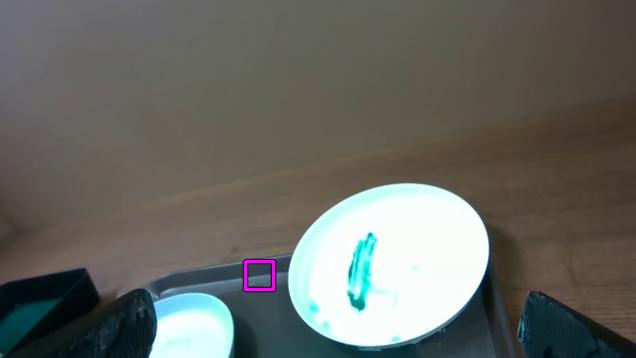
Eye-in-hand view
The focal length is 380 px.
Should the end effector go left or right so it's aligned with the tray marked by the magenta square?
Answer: From what I can see, left.
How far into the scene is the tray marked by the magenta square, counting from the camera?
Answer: About 42.9 cm.
